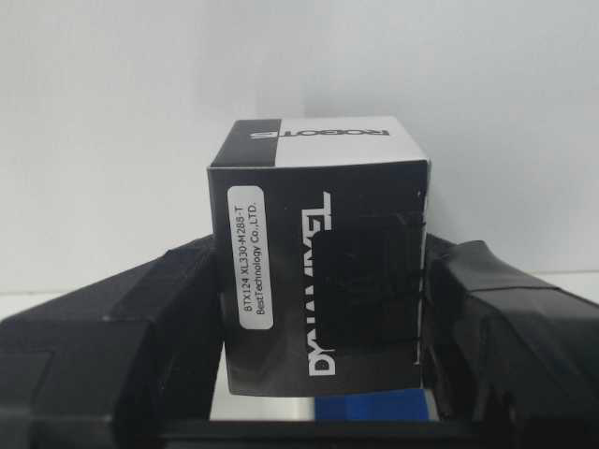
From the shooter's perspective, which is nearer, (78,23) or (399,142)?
(399,142)

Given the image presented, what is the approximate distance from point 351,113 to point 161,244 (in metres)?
0.078

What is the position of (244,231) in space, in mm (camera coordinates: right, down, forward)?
(-11, 0, 130)

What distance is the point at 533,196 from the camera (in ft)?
0.652

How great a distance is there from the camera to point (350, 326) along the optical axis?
139 millimetres

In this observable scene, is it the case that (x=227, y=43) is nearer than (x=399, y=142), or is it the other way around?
(x=399, y=142)

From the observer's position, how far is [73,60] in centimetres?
19.0

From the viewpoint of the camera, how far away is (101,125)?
0.195m

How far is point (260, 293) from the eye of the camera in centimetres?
13.6

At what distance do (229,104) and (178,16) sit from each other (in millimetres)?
30

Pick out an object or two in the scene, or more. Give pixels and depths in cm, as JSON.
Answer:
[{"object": "box", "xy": [323, 271], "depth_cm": 13.3}]

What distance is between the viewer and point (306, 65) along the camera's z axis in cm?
18.7

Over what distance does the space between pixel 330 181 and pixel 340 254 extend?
0.017 meters

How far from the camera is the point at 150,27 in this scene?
0.186m

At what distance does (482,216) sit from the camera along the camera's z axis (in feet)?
0.659

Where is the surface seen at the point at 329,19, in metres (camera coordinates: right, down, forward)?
(0.010, -0.064, 0.182)
